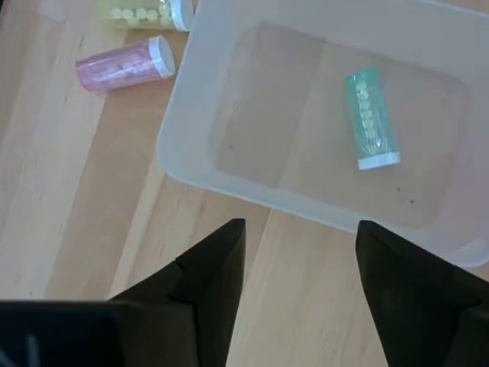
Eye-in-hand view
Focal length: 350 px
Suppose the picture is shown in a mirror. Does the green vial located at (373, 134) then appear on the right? no
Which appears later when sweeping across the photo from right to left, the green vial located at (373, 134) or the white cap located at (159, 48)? the white cap
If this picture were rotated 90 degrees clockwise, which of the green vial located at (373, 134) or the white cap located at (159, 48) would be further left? the green vial
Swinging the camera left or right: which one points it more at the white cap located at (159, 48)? left
